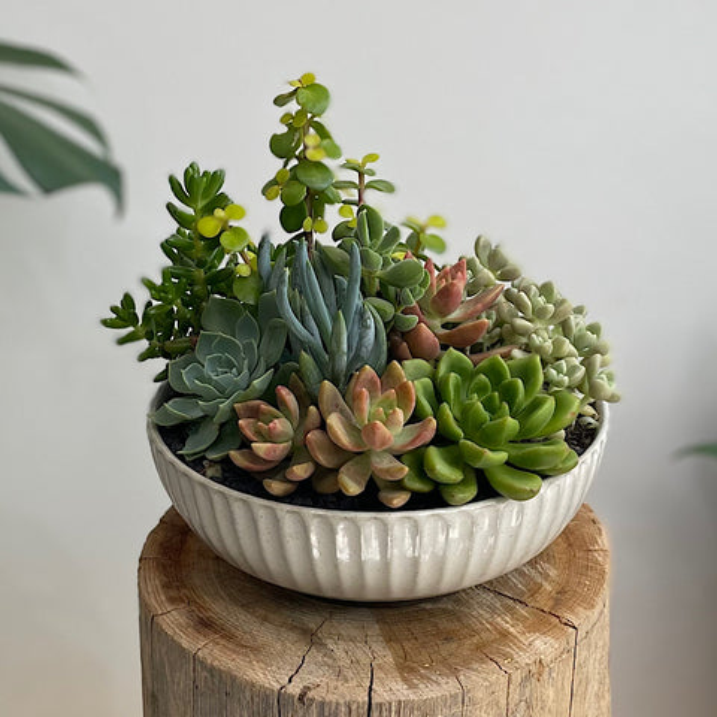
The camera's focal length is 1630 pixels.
I'd like the distance from the camera to the green rosette succulent at (489, 427). No need to be exact. Use a full sentence.
From the lens, the green rosette succulent at (489, 427) is about 910 millimetres away.

In this image, is the glazed white bowl at (377, 535) over 500 millimetres away from the camera?
yes

Calculate the distance from the blue-green echeveria rosette at (221, 377) to the surface at (383, 556). No need to be exact. Use a full sentence.
A straight line from the blue-green echeveria rosette at (221, 377) to the surface at (383, 556) would be 142 millimetres long.

What's the range from the camera to the blue-green echeveria rosette? No need to be exact. Use a full sentence.
The blue-green echeveria rosette has a depth from the camera of 953 millimetres.

What's the distance to the surface at (383, 556) from the camera position? No need to be exact. Use a full sentence.
The surface at (383, 556) is at a depth of 917 millimetres.

Depth to the surface at (525, 318), please. No need to be exact. Use a full sentence.
The camera's distance to the surface at (525, 318) comes out to 1008 millimetres.

How far is the surface at (463, 604) from where the picture was taken? No need to be exact. Use a full sentence.
In camera coordinates, the surface at (463, 604) has a depth of 1020 millimetres.

